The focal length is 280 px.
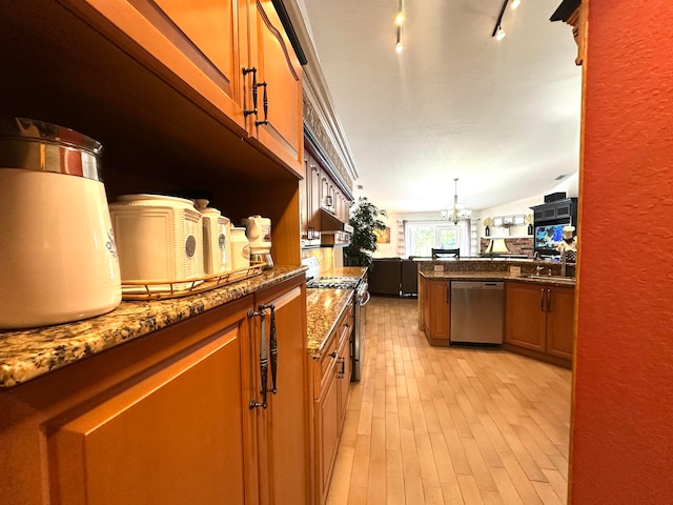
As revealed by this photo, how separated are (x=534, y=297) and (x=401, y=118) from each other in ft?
8.39

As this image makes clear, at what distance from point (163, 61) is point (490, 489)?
2.29 m

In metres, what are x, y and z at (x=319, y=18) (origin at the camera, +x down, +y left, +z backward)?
(-1.45, 0.11, -1.76)

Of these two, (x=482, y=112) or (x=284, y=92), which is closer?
(x=284, y=92)

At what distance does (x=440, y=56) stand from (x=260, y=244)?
2.13m

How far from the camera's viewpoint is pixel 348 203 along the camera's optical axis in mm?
5039

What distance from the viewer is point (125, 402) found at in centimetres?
37

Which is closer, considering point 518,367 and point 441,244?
point 518,367

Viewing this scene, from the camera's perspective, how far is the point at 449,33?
192cm

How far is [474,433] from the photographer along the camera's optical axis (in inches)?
79.7

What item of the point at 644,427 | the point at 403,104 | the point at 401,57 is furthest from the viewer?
the point at 403,104

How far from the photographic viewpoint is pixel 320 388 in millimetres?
1286

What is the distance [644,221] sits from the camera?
0.70 metres

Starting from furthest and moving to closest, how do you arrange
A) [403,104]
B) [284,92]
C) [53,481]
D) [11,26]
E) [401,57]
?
[403,104]
[401,57]
[284,92]
[11,26]
[53,481]

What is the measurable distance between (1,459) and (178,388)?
227mm

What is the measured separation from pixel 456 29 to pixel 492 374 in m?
3.05

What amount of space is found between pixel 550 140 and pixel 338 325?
4.47 metres

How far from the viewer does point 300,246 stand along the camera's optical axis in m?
1.23

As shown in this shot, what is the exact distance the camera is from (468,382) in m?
2.76

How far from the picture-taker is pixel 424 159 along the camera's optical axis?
190 inches

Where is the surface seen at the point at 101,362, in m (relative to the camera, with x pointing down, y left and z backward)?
(0.13, 0.29, -0.34)

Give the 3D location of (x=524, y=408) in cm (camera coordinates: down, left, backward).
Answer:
(129, -155, -233)

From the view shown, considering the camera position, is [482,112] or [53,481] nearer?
[53,481]
